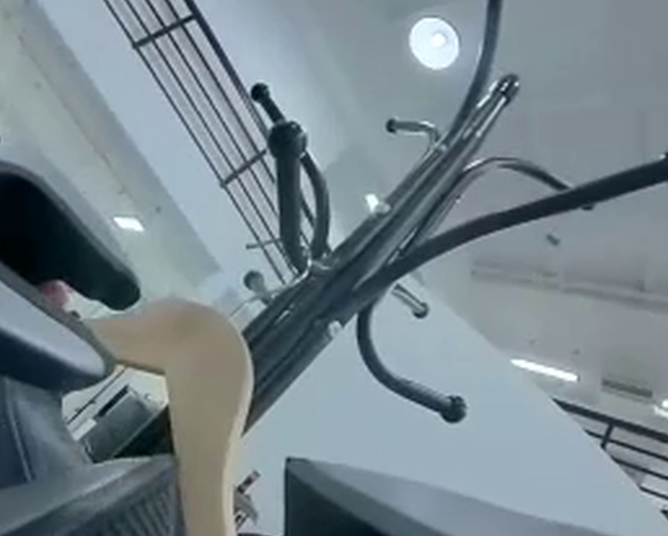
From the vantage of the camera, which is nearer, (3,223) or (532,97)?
(3,223)

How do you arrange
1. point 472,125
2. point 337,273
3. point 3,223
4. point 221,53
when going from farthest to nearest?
point 221,53 > point 472,125 > point 337,273 > point 3,223

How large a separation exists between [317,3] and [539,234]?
410.8 centimetres

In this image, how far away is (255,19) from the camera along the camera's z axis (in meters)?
3.84

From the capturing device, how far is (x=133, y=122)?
3.34m

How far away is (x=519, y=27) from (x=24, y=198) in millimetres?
4926

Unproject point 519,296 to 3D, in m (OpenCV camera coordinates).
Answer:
(2.846, 0.424, 5.941)

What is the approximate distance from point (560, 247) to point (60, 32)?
6404 mm

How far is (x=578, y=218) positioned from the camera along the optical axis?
15.983 feet

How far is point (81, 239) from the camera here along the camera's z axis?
5.90 inches

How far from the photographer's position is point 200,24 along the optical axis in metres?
3.44

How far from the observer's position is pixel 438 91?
453.6cm

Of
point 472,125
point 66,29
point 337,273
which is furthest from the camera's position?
point 66,29

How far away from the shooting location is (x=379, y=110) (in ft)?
15.97

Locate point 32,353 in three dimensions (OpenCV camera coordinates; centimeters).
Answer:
(-9.5, 2.8, 10.0)

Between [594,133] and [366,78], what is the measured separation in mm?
2766

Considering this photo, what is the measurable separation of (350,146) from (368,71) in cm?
101.6

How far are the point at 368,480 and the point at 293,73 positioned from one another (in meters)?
4.87

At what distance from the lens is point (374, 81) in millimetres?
4640

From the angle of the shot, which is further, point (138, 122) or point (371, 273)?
point (138, 122)

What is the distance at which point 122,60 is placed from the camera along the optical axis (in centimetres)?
312.6

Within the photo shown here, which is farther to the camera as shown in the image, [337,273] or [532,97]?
[532,97]

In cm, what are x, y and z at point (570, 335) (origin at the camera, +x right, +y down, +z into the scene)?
(374.2, 102.3, 589.3)
